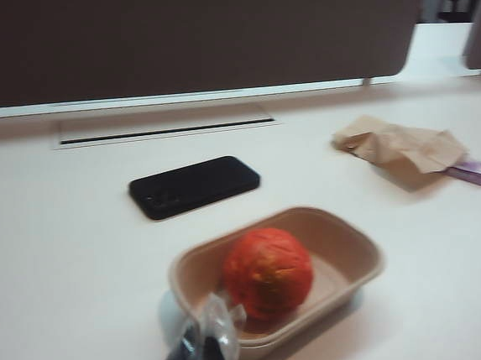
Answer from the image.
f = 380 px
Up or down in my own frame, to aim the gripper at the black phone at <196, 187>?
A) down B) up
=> A
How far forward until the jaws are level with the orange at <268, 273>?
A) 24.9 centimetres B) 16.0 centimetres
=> B
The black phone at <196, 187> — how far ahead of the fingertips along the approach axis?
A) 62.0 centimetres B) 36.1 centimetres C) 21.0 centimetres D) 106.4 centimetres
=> B
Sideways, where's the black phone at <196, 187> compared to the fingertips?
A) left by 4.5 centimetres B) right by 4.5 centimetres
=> A
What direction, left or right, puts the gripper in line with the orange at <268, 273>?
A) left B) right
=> B
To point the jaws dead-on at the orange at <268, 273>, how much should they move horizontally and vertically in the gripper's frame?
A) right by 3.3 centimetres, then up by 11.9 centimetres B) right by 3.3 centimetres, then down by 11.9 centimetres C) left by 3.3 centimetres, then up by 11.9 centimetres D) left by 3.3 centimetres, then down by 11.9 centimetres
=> B
